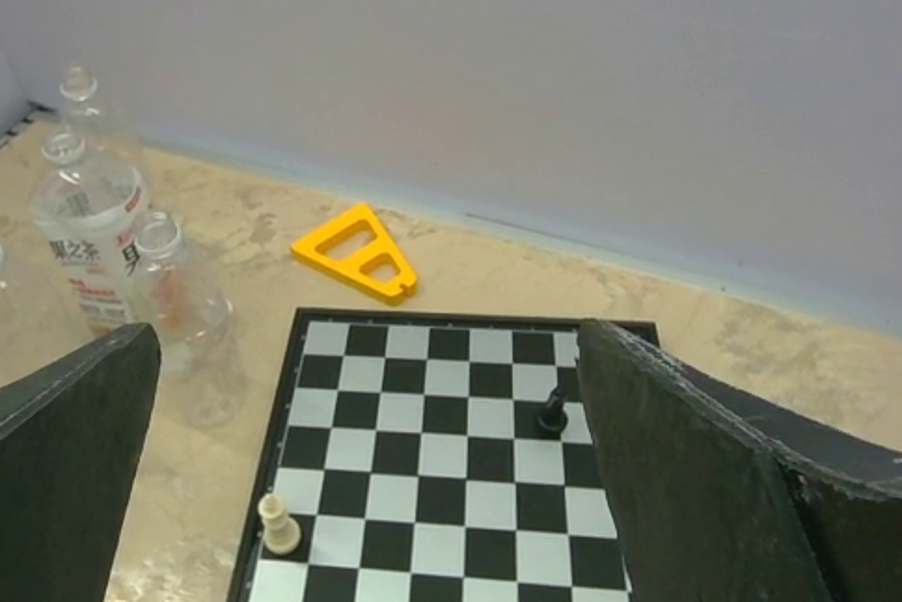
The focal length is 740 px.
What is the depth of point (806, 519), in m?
0.071
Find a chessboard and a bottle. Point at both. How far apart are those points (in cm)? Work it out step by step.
Chessboard: at (457, 560), depth ≈ 50.0 cm
Bottle: at (88, 205), depth ≈ 55.0 cm
Gap across the image ≈ 36.6 cm
Depth gap = 55.0 - 50.0 = 5.0 cm
Distance = √(gap across the image² + depth gap²) = √(36.6² + 5.0²) = 36.9 cm
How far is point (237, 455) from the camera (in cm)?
59.2
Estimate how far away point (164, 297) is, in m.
0.504
